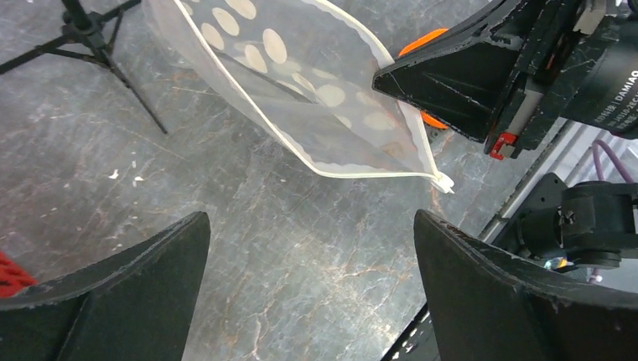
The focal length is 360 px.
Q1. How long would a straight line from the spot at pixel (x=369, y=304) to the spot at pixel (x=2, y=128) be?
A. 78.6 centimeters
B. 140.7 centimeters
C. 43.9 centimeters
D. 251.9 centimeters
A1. C

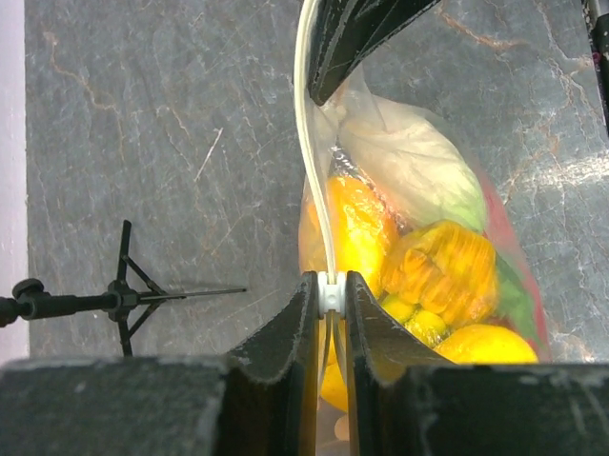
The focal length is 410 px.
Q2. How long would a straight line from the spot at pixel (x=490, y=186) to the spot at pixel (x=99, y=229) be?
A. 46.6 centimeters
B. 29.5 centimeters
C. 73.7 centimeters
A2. A

